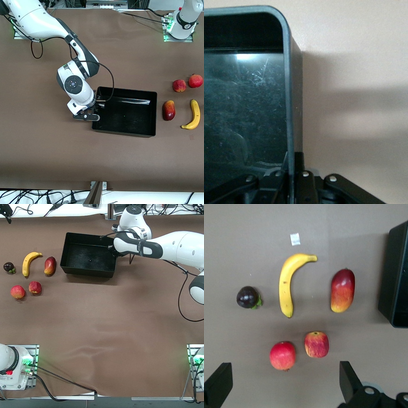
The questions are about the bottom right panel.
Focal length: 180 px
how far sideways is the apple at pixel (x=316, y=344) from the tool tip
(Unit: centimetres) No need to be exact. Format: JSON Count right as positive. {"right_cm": 6}
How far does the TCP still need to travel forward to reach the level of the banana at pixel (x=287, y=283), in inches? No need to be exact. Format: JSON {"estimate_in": 13}
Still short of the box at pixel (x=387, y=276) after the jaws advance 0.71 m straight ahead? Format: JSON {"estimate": false}
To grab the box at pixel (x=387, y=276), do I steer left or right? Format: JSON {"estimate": "right"}
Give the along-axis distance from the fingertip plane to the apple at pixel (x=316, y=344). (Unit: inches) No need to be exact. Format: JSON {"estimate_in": 13}
